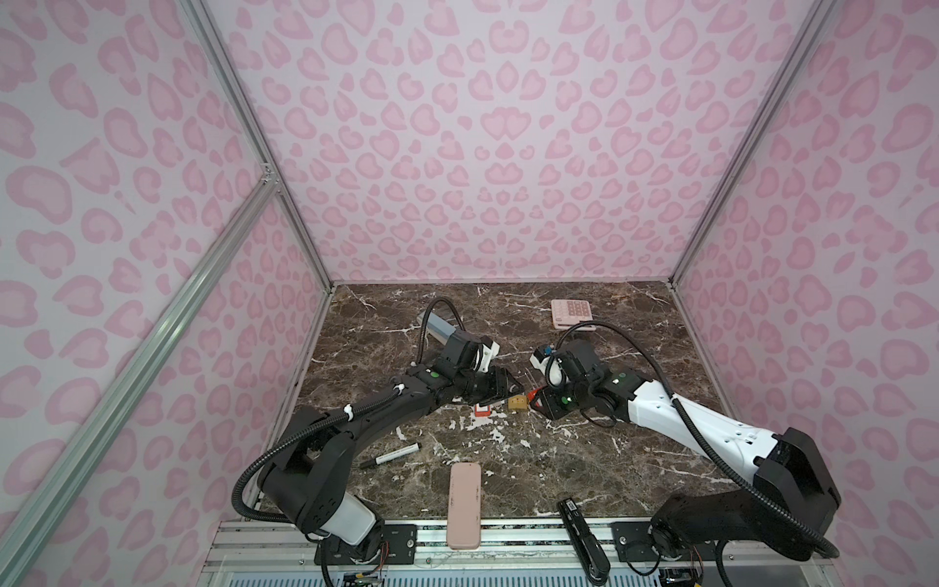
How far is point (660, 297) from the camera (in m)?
1.189
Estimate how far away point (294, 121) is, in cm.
87.0
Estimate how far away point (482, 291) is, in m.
1.210
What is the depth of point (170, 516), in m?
0.662
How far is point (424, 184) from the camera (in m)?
1.003
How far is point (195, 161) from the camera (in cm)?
72.4
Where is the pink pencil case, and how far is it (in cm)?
(464, 476), 81.8 cm
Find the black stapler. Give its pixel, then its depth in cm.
(590, 551), 69.6 cm
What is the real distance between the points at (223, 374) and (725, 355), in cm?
127.9
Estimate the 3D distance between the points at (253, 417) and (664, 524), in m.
0.926
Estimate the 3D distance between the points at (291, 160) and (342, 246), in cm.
29.1
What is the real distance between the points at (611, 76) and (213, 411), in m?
1.126
